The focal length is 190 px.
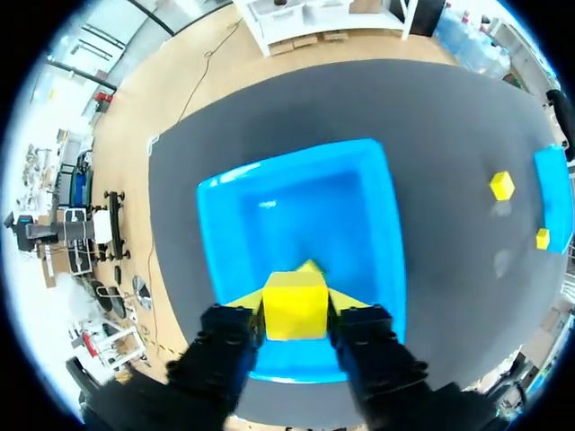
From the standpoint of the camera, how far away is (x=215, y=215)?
0.585 feet

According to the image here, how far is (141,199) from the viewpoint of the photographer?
121.0 cm

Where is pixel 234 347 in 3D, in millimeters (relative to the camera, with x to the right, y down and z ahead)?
(-26, 54, 63)

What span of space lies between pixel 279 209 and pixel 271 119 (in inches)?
4.73

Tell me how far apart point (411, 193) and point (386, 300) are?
0.409 feet

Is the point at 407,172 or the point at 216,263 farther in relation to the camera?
the point at 407,172

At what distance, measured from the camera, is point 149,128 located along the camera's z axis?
1187mm

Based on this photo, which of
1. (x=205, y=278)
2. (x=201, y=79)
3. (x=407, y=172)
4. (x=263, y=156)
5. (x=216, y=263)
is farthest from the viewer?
(x=201, y=79)

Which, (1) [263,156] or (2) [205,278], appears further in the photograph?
(2) [205,278]

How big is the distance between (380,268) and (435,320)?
138 mm

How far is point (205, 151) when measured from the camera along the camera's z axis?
0.24m

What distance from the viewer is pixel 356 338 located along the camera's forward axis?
2.66 inches

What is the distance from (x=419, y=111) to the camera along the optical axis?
18.5cm

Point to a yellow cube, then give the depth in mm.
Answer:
(296, 306), 97 mm

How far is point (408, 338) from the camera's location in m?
0.19

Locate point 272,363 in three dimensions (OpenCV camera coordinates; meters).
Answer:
(-0.028, 0.170, 0.176)

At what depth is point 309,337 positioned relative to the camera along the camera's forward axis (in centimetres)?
9.6

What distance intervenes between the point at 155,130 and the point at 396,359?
187.3 centimetres
